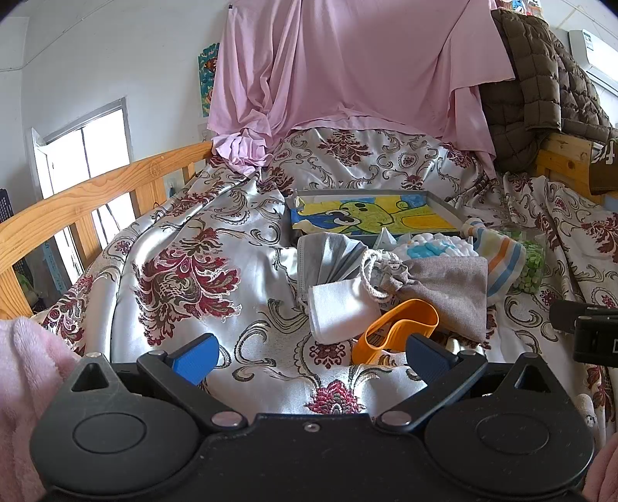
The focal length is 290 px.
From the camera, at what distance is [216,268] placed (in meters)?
0.341

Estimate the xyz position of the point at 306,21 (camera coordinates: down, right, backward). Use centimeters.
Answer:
(-106.1, -2.7, -90.7)

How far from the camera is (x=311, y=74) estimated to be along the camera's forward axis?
1.009 metres

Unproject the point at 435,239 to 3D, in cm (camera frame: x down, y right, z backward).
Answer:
(-3.9, 17.1, -38.0)

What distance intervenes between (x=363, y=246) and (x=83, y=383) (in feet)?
1.013

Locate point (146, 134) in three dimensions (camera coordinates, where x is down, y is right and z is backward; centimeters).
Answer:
(-70.5, -88.7, -123.6)

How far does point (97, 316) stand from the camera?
0.238 metres

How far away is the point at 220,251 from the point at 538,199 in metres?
0.773

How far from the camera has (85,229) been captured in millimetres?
372

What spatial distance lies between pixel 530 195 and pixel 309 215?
58.0cm

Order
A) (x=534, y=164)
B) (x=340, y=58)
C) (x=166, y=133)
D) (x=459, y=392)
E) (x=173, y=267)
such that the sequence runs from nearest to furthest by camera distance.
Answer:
(x=459, y=392) < (x=173, y=267) < (x=534, y=164) < (x=340, y=58) < (x=166, y=133)

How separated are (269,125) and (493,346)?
104.4 centimetres

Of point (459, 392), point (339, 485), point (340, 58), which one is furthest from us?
point (340, 58)

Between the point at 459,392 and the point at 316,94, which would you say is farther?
the point at 316,94

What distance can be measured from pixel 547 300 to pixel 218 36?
155.8cm

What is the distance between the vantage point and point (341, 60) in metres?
0.963

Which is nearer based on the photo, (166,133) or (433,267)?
(433,267)

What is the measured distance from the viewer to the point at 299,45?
0.962 m

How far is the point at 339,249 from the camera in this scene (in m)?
0.340

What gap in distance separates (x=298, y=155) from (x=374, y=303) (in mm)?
641

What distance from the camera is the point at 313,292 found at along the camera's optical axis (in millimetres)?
294

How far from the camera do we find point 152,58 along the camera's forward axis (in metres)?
1.028

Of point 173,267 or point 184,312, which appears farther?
point 173,267
